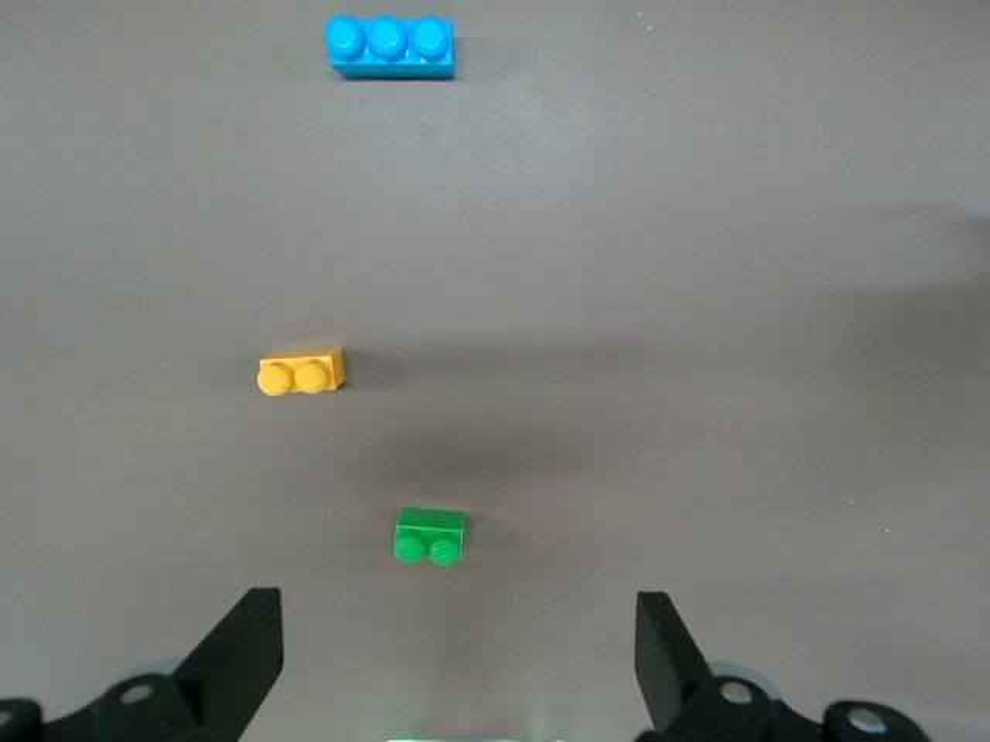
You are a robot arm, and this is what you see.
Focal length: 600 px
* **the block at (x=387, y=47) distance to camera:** 44.6cm
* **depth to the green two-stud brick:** 55.5cm
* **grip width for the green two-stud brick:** 4.2cm
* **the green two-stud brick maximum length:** 6.3cm
